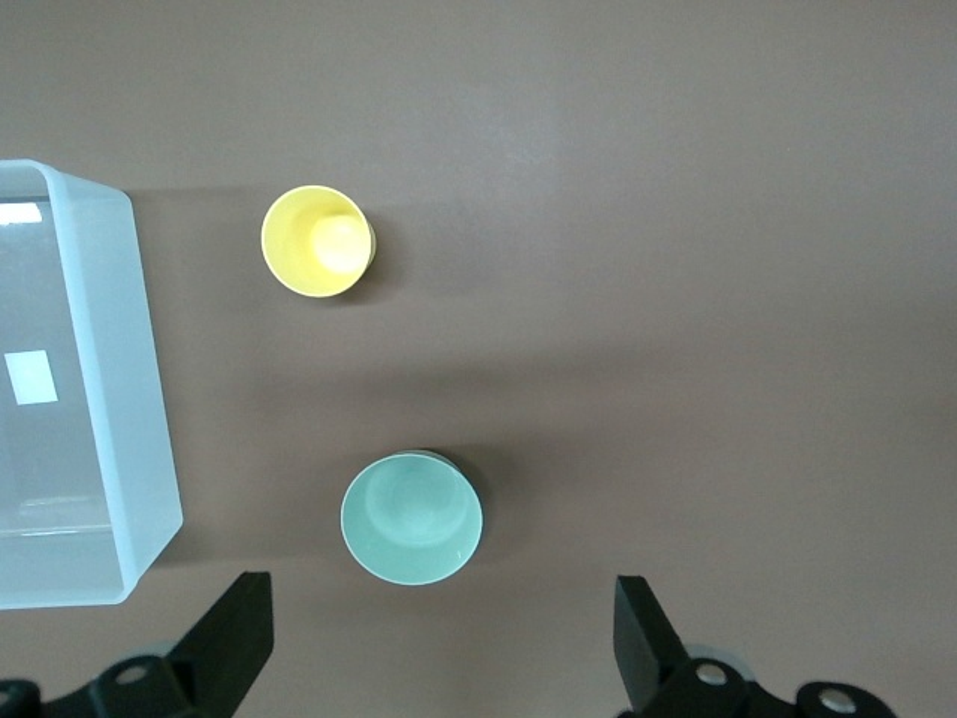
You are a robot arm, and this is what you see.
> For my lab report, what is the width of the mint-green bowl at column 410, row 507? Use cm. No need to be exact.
12 centimetres
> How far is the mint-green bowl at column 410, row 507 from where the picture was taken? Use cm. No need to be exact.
54 centimetres
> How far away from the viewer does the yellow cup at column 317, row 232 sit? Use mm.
476 millimetres
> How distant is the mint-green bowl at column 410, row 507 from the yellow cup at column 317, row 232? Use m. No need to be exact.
0.26 metres
